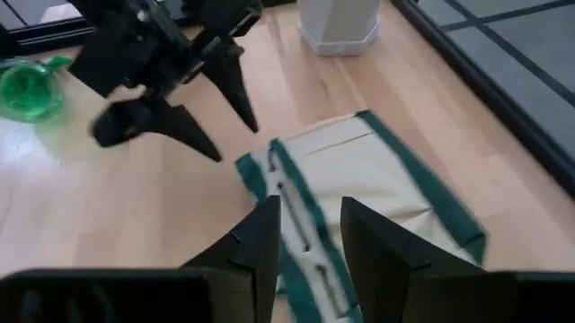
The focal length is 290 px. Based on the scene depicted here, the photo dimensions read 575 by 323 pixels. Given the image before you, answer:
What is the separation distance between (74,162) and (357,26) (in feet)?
1.45

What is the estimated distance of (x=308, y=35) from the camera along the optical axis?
47.7cm

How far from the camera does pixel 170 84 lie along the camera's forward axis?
250mm

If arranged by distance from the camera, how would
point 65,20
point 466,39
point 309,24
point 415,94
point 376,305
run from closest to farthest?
1. point 376,305
2. point 415,94
3. point 309,24
4. point 65,20
5. point 466,39

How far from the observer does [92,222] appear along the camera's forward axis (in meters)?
0.33

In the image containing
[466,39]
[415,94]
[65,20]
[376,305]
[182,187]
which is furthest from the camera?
[466,39]

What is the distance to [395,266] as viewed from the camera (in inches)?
2.53

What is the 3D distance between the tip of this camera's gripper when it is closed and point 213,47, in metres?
0.19

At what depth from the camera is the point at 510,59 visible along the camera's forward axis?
66.96 inches

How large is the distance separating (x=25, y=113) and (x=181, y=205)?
0.28m

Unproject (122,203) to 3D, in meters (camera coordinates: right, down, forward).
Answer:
(-0.193, 0.050, 0.343)

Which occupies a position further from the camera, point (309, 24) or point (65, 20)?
point (65, 20)

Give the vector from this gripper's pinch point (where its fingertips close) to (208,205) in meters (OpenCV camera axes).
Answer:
(-0.098, 0.032, 0.224)

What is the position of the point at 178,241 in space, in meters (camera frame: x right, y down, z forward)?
(-0.114, 0.086, 0.310)

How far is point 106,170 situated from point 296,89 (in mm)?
281

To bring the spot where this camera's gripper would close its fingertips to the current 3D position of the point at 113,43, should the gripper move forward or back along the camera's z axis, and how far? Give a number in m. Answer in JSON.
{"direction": "forward", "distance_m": 0.082}

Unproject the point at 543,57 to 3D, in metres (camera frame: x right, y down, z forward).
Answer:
(1.504, -0.603, 1.689)

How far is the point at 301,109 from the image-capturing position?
16.16 inches

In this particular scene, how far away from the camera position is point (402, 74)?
0.44m

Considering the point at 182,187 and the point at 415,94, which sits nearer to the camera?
the point at 182,187

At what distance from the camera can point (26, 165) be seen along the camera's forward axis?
390mm

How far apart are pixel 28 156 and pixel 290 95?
376 mm

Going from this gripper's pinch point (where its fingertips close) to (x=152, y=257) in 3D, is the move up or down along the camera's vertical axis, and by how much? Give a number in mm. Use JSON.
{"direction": "down", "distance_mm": 82}

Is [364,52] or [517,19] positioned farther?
[517,19]

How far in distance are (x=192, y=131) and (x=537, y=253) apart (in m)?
0.34

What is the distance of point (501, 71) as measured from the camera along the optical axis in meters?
1.65

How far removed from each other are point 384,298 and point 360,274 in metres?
0.01
